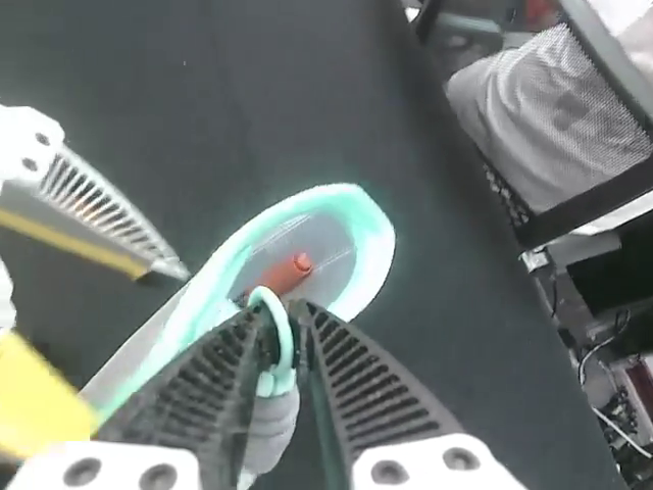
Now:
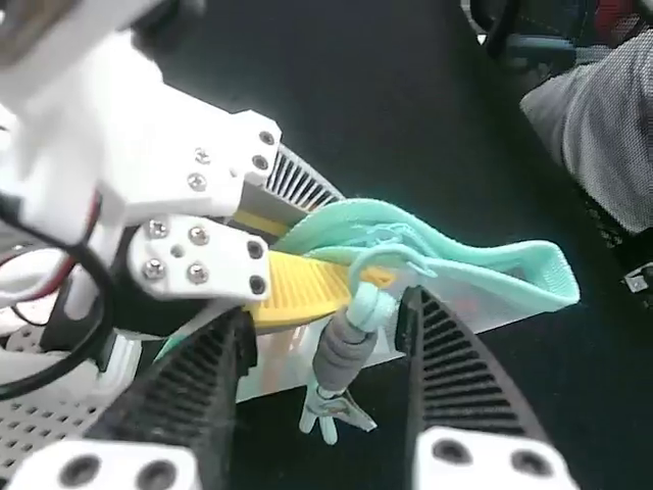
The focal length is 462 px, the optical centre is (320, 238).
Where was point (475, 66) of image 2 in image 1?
[408, 37]
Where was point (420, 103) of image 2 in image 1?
[351, 67]
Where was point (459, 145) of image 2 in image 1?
[383, 115]
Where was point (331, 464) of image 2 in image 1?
hidden
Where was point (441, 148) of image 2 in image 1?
[365, 116]
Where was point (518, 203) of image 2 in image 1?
[430, 178]
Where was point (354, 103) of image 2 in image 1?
[284, 58]
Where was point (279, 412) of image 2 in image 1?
hidden
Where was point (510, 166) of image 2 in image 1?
[427, 141]
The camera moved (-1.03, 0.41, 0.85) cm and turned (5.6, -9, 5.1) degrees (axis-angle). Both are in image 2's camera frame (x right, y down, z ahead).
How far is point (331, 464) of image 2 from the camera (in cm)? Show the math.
Match in image 1: hidden, so can't triangulate
Estimated depth ≈ 31.6 cm
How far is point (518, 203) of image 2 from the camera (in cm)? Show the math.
Match in image 1: (430, 178)
Lens distortion: small
Without the rotation = (430, 178) rotated by (-5.6, 9, -5.1) degrees = (505, 208)
Disparity in x = 505 - 518 = -13 px
Pixels from centre = 505 - 320 = 185 px
Depth = (focal length · move right - pixels from centre · move ahead) / disparity = (462 · (-1.03) - 185 · 0.85) / (-13) = (-475.86 - 157.25) / (-13) = -633.11 / (-13) = 48.7 cm
